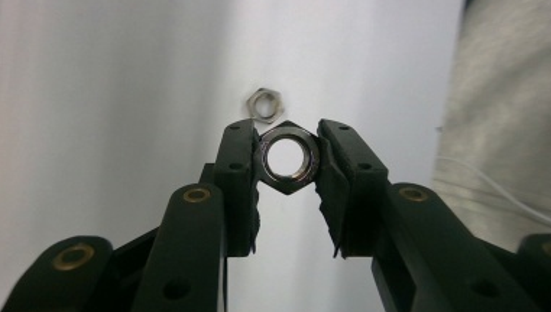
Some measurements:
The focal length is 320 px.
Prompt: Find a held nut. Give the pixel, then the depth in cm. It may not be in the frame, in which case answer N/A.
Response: (288, 185), 10 cm

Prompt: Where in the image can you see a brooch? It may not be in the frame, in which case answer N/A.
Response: N/A

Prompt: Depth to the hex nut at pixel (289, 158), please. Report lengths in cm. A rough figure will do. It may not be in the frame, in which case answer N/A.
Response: ~21 cm.

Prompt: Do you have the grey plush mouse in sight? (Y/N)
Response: N.

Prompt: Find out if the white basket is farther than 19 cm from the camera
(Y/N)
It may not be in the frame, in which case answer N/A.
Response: N/A

